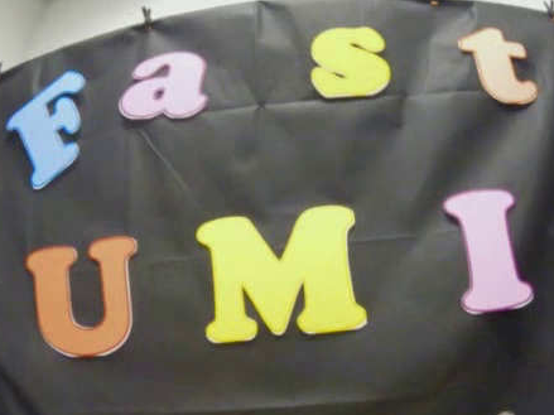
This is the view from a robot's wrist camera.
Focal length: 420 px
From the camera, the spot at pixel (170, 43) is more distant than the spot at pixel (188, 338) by 247 millimetres.
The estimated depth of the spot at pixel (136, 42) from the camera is 1087 millimetres.
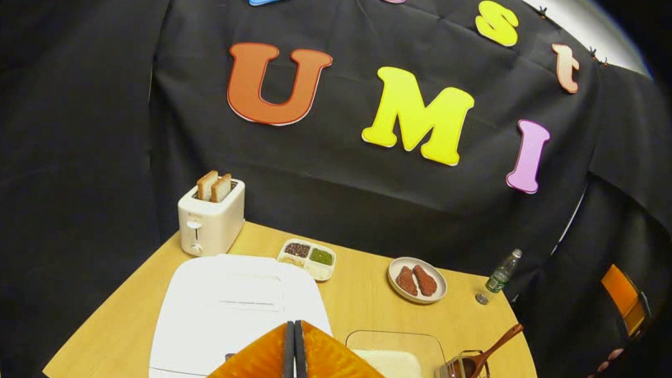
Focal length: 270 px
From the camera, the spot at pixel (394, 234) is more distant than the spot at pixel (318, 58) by 177 millimetres.
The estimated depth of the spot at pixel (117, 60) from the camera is 454 millimetres.
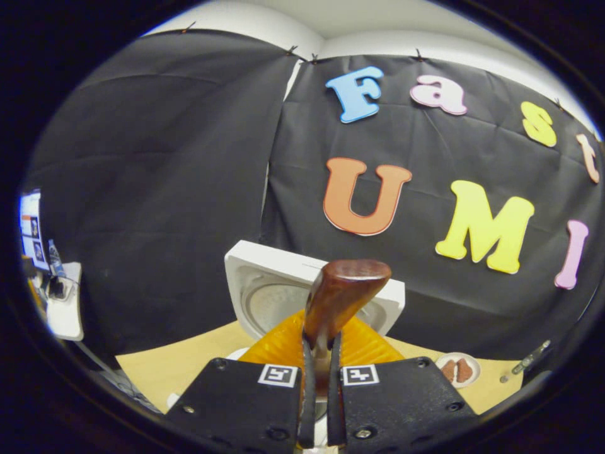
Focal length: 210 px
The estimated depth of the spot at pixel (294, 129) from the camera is 812 millimetres.
